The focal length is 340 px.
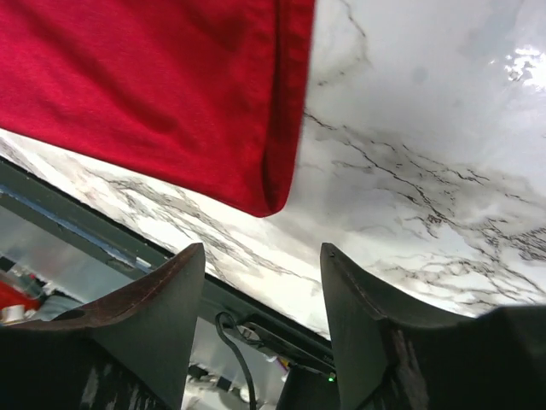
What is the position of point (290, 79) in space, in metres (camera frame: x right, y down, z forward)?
(0.005, -0.041, 0.108)

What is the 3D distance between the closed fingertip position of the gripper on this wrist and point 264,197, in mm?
24

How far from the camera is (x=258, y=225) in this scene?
18.9 centimetres

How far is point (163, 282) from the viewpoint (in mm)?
98

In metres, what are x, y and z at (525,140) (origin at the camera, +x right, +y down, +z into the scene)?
(0.071, -0.019, 0.094)

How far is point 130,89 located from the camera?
13.8 cm

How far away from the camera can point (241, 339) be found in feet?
1.23

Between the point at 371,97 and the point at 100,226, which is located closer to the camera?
the point at 371,97

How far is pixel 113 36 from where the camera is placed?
0.12 metres

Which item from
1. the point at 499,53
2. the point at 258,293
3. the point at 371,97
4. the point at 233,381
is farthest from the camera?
the point at 233,381

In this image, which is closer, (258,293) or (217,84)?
(217,84)

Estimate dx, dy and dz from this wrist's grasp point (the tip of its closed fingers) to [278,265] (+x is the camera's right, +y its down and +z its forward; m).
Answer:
(0.008, 0.018, 0.069)

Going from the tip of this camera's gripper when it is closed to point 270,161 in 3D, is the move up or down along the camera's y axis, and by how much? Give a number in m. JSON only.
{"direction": "up", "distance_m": 0.038}

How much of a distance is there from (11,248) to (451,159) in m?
0.72

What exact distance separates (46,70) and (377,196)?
0.16 meters

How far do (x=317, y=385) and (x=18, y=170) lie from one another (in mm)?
334

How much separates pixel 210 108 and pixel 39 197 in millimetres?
273

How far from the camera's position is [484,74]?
0.09 m

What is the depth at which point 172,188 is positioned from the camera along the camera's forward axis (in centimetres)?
19.6

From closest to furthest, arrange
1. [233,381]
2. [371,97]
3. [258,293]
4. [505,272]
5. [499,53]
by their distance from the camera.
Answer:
[499,53], [371,97], [505,272], [258,293], [233,381]

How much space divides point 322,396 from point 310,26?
1.059ft

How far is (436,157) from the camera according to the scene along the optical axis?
0.361 feet

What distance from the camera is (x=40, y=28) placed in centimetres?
13.2

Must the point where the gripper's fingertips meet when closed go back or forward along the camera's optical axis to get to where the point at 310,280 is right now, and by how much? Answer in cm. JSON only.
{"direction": "forward", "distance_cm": 6.8}

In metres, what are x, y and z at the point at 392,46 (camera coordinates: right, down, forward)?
(0.032, -0.043, 0.089)

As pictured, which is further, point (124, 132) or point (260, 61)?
point (124, 132)

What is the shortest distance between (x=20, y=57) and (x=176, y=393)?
0.16 meters
